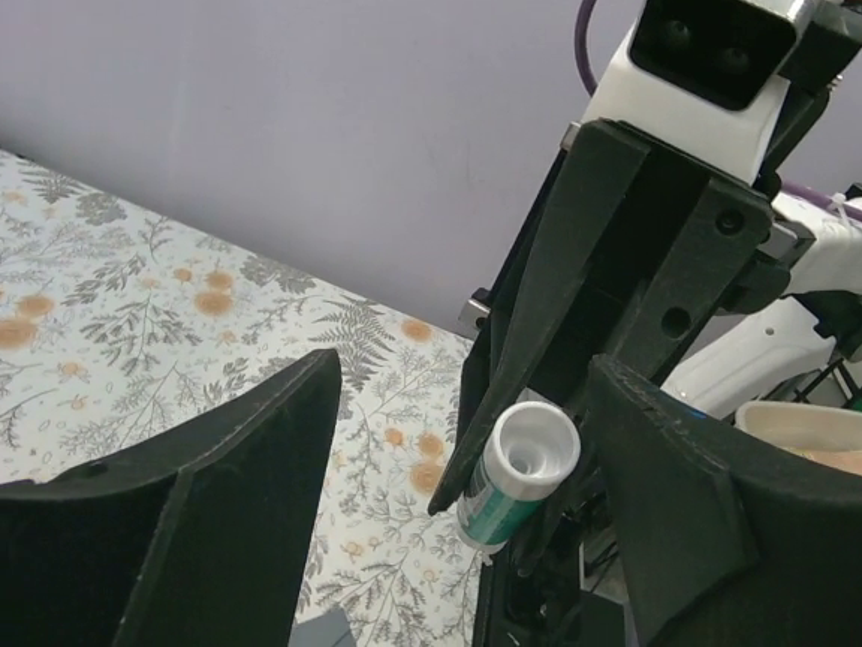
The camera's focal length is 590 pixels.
| the glue stick at pixel <530, 453> range from camera (centimeters) | 14 |
| the glue stick at pixel <530, 453> - width (centimeters) | 2 |
